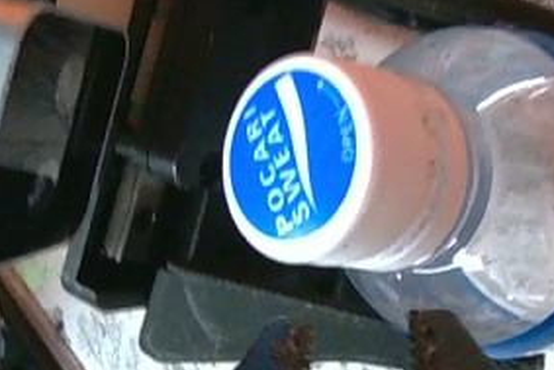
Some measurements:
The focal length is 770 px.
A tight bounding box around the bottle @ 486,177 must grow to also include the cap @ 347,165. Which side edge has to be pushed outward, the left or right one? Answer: left
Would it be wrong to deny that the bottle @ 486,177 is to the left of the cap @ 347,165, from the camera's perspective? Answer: no
